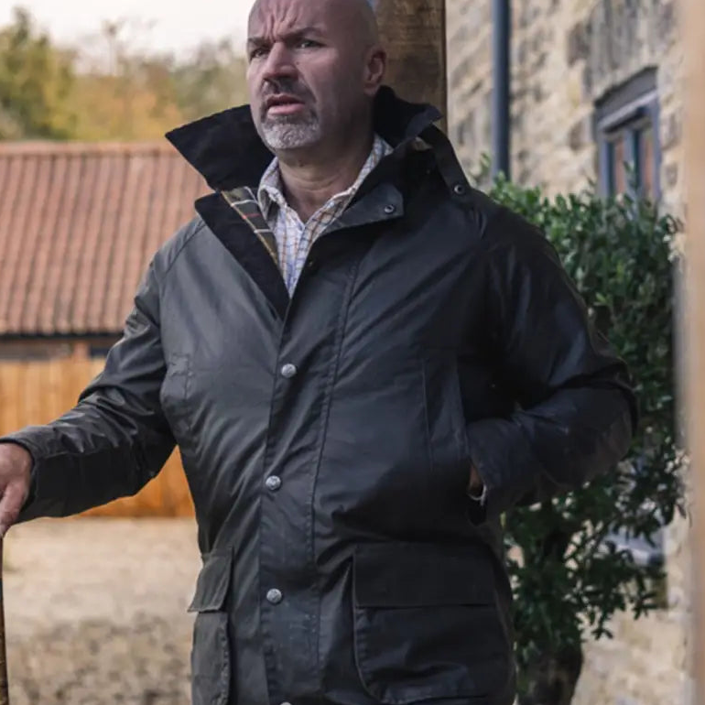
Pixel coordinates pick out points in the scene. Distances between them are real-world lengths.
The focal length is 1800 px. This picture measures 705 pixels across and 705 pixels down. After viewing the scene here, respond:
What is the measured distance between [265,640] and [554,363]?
60cm

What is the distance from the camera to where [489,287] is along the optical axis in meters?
2.70

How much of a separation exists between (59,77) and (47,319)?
43.5 ft

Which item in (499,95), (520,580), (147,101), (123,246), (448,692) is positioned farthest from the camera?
(147,101)

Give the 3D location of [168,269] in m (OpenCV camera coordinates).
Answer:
(-0.29, -0.13, 2.88)

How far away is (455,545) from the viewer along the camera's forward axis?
2627mm

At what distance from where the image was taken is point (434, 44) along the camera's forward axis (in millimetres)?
3521

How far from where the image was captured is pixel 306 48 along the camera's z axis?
2.75 meters

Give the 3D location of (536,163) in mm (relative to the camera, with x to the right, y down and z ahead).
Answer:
(804, -823, 7870)

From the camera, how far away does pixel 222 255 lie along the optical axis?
2.83m

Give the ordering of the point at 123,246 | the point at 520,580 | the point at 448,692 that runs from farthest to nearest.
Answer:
the point at 123,246 > the point at 520,580 > the point at 448,692

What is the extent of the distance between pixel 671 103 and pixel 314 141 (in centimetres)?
333

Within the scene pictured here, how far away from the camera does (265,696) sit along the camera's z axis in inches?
102

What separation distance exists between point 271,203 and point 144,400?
0.38 meters

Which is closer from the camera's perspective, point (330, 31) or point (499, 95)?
point (330, 31)

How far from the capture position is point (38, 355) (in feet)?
74.9

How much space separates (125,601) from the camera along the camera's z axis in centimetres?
1332

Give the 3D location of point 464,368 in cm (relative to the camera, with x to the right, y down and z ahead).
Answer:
(17, 2, 266)

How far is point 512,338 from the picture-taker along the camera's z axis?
270 centimetres

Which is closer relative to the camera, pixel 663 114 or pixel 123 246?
pixel 663 114

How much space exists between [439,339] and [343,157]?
343mm

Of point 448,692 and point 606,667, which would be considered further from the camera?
point 606,667

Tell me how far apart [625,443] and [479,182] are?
2.74 meters
